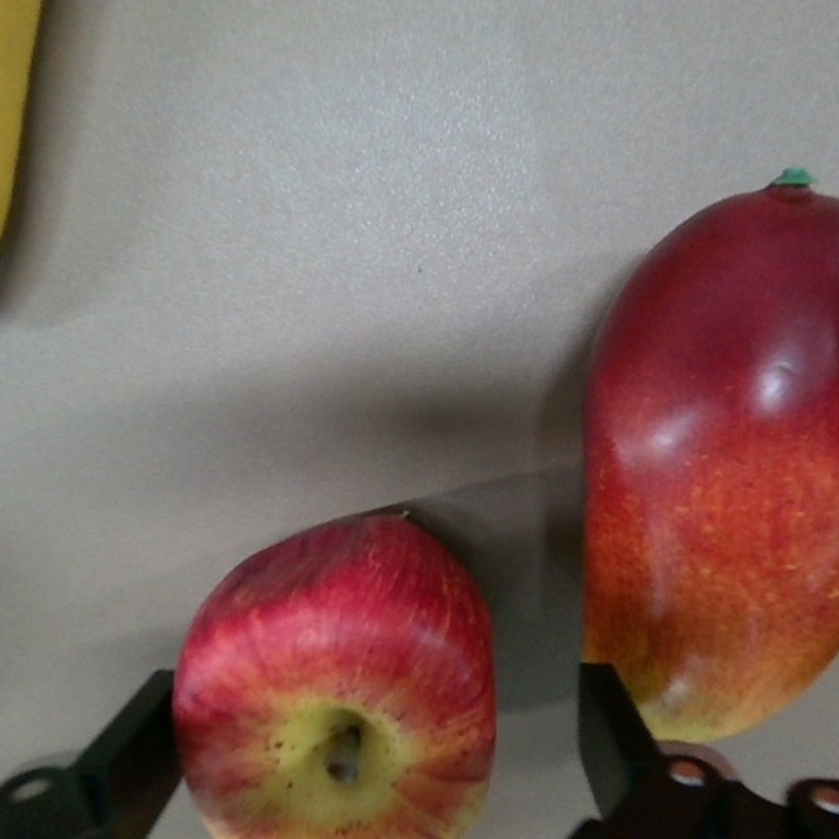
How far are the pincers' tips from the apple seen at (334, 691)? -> Approx. 1.9 inches.
